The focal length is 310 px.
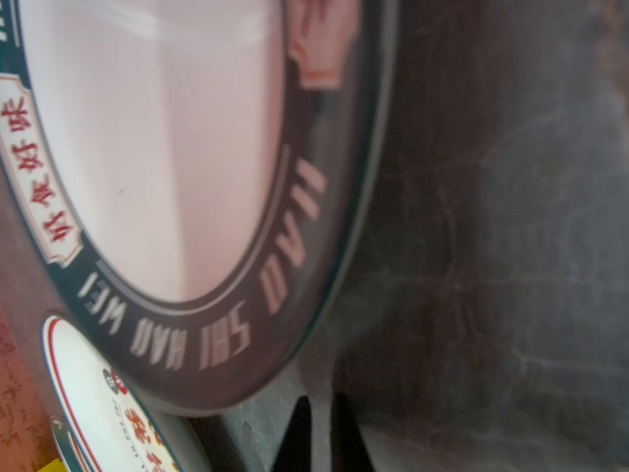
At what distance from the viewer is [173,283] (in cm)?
10.9

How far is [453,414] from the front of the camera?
0.07 meters

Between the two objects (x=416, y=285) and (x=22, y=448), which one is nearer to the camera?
(x=416, y=285)

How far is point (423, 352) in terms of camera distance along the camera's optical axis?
73 mm

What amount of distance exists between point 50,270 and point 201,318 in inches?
4.43

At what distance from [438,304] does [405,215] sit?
2.0cm

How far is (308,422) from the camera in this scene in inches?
3.25

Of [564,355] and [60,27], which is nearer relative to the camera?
[564,355]

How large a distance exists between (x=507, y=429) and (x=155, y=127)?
118mm

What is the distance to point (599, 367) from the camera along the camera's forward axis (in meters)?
0.05

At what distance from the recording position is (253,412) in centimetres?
12.5

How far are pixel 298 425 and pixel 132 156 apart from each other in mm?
96

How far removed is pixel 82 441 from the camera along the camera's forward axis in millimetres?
244

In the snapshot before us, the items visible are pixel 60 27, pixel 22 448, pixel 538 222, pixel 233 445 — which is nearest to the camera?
pixel 538 222

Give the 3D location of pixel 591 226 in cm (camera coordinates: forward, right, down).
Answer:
(4.9, 4.4, -0.1)

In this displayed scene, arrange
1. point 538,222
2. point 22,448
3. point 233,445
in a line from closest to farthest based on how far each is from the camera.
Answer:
point 538,222 → point 233,445 → point 22,448

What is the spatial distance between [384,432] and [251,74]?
0.09 m

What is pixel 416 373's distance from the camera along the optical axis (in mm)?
76

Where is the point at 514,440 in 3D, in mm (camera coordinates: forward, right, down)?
(66, 43, 41)

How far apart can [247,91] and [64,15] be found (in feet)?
0.31

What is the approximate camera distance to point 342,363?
0.292ft

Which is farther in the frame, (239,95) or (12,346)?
(12,346)

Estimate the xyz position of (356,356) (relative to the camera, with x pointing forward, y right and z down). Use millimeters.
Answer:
(85, 12, 31)
